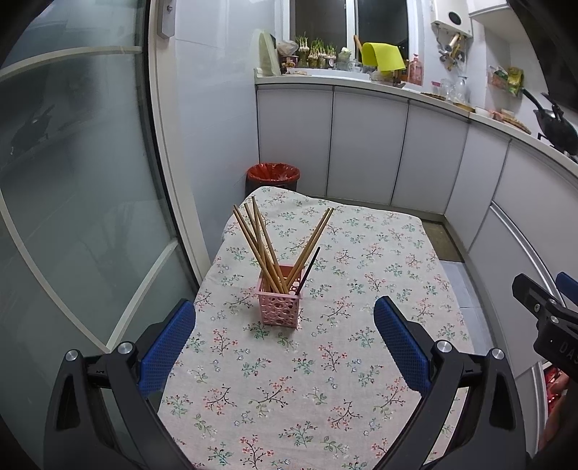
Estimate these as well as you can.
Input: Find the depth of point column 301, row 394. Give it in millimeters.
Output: The depth is 292mm.
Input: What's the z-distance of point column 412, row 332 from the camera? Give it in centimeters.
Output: The depth is 7.6cm.
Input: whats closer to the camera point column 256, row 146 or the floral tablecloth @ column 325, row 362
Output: Closer: the floral tablecloth @ column 325, row 362
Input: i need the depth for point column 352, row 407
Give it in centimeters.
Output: Its depth is about 26.6cm.
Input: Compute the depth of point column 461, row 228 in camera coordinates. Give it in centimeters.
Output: Depth: 95.0cm.
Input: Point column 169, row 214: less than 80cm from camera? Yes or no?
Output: Yes
